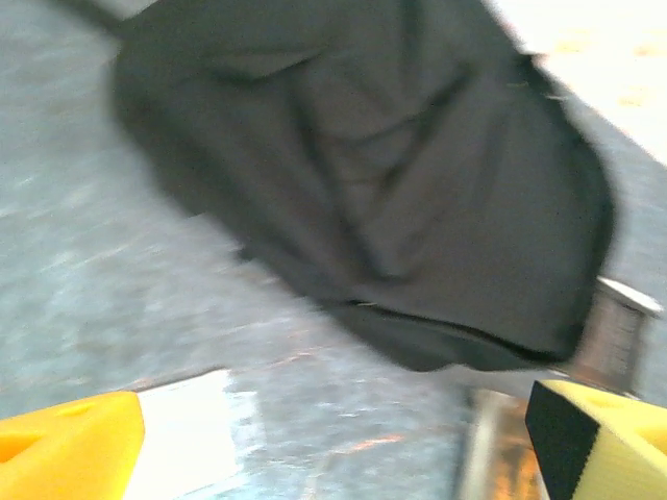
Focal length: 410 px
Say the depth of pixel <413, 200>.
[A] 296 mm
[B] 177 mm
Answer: A
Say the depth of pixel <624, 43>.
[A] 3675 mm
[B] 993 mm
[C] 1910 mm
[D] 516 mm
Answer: D
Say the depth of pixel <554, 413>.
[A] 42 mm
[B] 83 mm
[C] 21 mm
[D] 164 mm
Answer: B
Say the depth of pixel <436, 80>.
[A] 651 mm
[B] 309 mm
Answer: B
